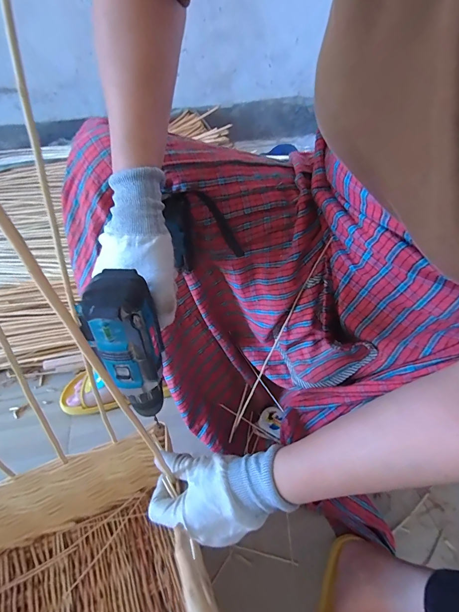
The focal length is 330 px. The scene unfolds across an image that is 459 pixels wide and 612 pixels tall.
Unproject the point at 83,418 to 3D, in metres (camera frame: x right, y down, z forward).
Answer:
(-0.298, 0.228, 0.675)

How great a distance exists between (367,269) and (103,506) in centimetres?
51.9

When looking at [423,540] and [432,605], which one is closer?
[432,605]

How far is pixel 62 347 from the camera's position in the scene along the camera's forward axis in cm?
70.0

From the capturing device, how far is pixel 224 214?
1.338ft

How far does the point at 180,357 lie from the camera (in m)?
0.540

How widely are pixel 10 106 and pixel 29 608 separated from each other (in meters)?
1.530

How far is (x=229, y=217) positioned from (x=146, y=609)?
55.0 cm

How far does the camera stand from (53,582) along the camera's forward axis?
47.9cm

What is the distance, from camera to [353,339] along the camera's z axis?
433mm

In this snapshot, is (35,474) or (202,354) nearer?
(35,474)

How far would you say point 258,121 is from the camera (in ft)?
5.107

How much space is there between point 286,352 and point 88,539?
0.418 meters

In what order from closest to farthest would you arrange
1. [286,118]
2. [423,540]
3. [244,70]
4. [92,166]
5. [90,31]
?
1. [92,166]
2. [423,540]
3. [90,31]
4. [244,70]
5. [286,118]

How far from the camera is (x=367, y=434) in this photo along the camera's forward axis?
297 mm

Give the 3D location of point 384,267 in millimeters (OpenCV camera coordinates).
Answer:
(163, -40, 356)

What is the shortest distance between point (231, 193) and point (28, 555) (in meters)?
0.599

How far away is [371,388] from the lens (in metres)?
0.372

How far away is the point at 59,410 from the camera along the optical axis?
68.3 centimetres

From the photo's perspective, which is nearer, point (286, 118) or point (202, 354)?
point (202, 354)

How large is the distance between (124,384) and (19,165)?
3.822 ft

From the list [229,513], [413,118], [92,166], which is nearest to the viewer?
[413,118]

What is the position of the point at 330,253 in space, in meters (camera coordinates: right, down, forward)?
(0.124, -0.066, 0.415)
